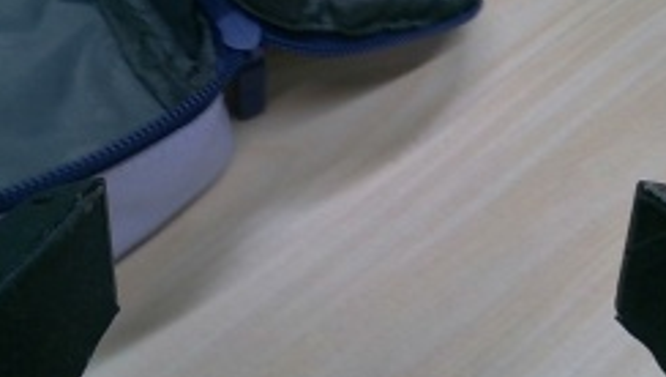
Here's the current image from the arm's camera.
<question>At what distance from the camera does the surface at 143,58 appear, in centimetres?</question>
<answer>19.0 centimetres.</answer>
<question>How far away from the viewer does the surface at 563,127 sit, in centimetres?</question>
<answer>19.2 centimetres.</answer>
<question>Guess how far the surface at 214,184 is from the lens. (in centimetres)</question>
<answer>17.2 centimetres.</answer>
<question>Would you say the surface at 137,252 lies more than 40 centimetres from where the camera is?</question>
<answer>Nope.</answer>
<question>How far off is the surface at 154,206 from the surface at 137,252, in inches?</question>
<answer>0.6 inches.</answer>
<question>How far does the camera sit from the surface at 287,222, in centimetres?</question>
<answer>16.8 centimetres.</answer>
